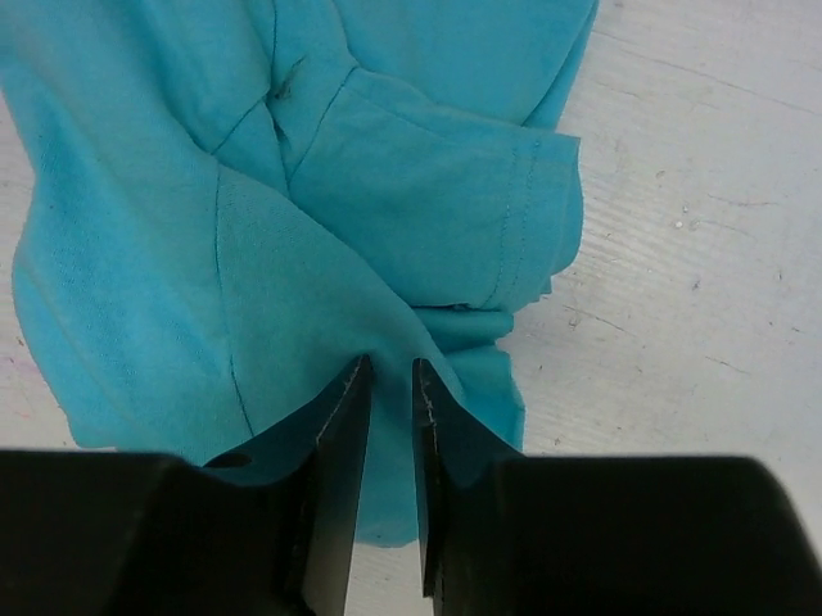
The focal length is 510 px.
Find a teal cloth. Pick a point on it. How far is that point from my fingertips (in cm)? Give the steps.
Where the fingertips would meet: pixel (390, 371), depth ≈ 14.9 cm
Teal cloth: pixel (212, 176), depth ≈ 13.1 cm
Ahead = object depth - fingertip depth = 13.1 - 14.9 = -1.8 cm
Right of the fingertips ≈ -4.6 cm
Down from the fingertips ≈ -5.3 cm
Total distance = sqrt(ahead^2 + right^2 + down^2) = sqrt((-1.8)^2 + (-4.6)^2 + (-5.3)^2) = 7.2 cm
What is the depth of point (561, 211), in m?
0.157
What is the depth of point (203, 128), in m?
0.143
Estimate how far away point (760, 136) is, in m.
0.179
